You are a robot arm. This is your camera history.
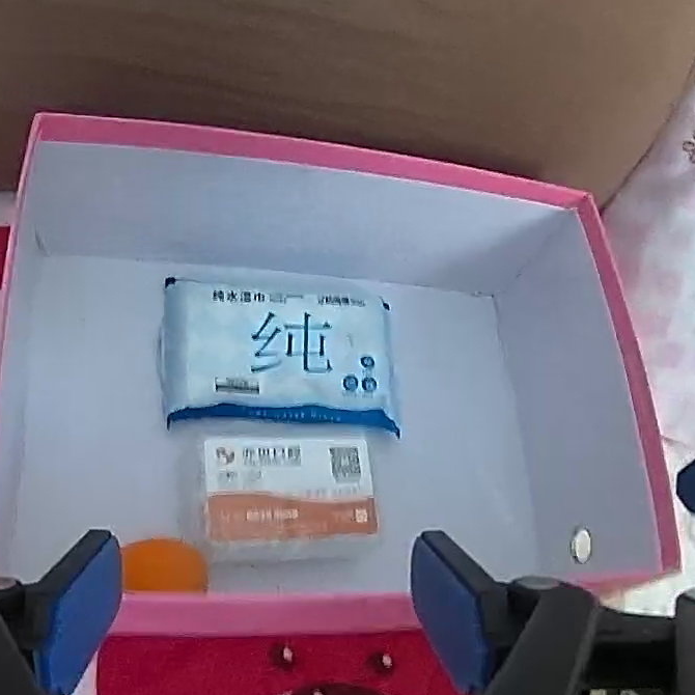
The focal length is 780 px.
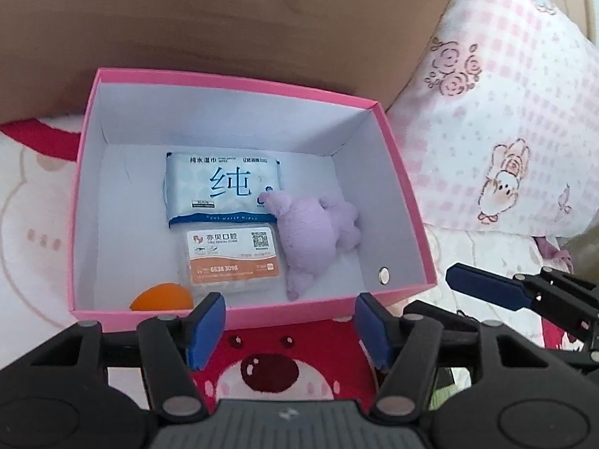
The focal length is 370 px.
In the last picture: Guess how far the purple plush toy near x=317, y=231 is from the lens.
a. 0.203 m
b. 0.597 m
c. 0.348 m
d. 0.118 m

c

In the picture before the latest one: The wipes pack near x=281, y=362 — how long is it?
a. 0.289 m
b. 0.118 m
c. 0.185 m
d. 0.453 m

b

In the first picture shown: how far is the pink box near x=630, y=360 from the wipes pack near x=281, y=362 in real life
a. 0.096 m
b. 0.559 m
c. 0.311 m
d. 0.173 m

d

